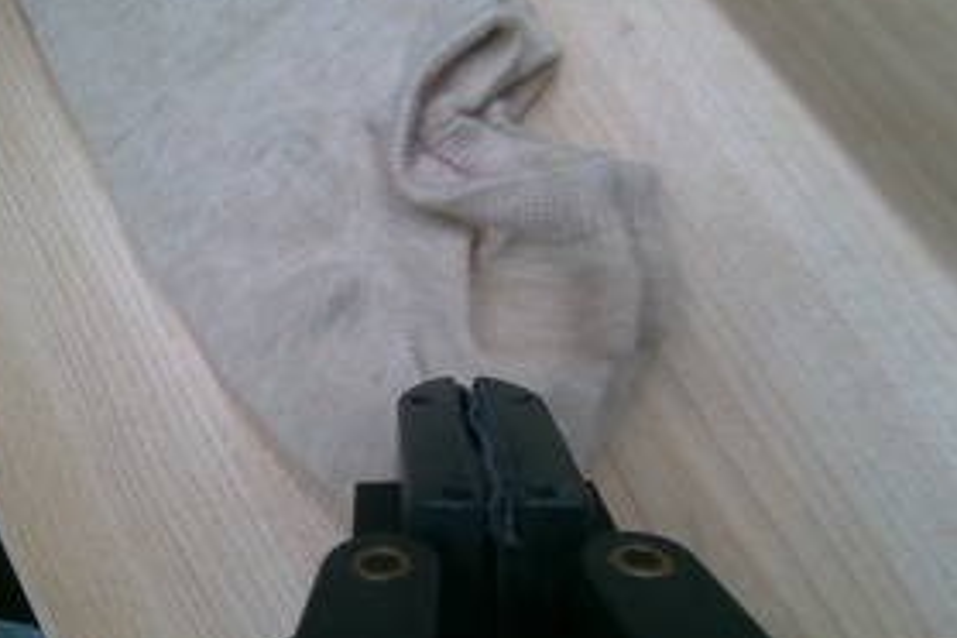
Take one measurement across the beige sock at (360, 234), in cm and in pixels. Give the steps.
Physical span ≈ 10.4 cm
Opposite edges: (132, 234), (653, 234)
Apparent span = 653 - 132 = 521 px
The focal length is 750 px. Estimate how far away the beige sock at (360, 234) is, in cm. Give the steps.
Distance from the camera = focal length * physical span / apparent span = 750 * 10.4 / 521 = 15.0 cm
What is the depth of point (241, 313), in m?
0.148
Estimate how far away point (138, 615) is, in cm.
14.3
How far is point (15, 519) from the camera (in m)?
0.151
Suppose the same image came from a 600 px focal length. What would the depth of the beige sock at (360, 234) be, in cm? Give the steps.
Distance from the camera = focal length * physical span / apparent span = 600 * 10.4 / 521 = 12.0 cm
